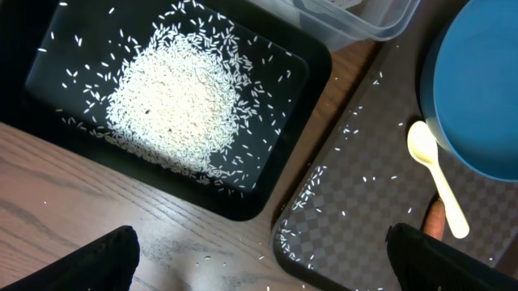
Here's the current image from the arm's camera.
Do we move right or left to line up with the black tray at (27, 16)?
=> Left.
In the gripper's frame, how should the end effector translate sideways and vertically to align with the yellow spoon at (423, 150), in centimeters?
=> 18.3 centimeters right, then 6.2 centimeters down.
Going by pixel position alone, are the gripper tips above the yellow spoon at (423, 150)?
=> No.
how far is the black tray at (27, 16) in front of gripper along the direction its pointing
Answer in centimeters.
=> 18.4 centimeters.
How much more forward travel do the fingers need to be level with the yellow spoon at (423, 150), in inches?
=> 7.5 inches.
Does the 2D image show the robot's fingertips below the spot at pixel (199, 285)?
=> No.
